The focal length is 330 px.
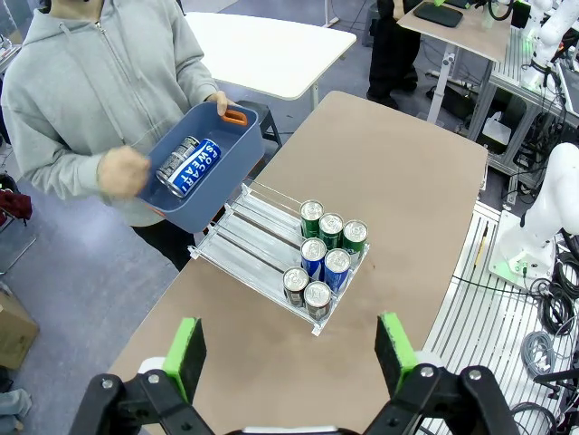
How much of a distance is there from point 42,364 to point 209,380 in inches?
66.68

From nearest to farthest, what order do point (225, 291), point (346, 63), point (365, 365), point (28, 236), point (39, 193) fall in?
point (365, 365), point (225, 291), point (28, 236), point (39, 193), point (346, 63)

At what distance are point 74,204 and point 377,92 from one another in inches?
97.23

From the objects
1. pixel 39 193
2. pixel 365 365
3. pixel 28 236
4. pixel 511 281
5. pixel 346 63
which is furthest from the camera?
pixel 346 63

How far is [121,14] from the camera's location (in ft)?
1.691

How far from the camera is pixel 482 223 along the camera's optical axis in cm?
94.6

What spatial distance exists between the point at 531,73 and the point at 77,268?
2965 millimetres

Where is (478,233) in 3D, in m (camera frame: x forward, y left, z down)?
(0.928, -0.604, 0.044)

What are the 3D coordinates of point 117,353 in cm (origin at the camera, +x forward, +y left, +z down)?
(152.2, 96.1, 74.3)

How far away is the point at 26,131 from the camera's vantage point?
49.4 centimetres

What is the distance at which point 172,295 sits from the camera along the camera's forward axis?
758mm

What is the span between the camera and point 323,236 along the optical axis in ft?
2.258

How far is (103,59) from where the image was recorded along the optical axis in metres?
0.520

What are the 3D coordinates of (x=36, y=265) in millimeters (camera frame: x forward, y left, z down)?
(1851, 1857, 338)

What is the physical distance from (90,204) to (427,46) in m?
3.512

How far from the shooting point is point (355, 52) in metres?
2.859

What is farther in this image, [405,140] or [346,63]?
[346,63]

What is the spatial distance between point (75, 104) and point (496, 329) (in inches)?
46.12

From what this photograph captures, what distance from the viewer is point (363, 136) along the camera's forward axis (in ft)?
3.233

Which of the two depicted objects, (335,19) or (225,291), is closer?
(225,291)

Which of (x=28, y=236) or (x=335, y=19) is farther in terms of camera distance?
(x=335, y=19)

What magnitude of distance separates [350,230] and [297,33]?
1.200 metres

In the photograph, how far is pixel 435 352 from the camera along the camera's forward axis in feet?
2.489
